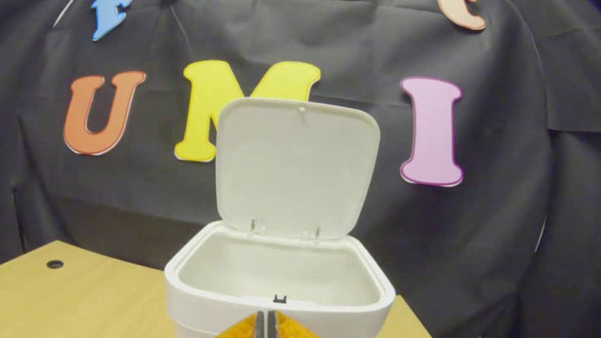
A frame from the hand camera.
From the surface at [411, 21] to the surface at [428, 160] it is 45 cm.
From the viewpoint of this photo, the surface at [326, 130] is 31 cm away.
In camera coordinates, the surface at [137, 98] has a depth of 61 cm.
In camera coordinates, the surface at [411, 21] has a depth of 59 cm.
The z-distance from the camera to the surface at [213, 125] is 61 cm.
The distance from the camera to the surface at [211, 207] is 61 cm.
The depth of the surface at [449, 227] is 58 cm.
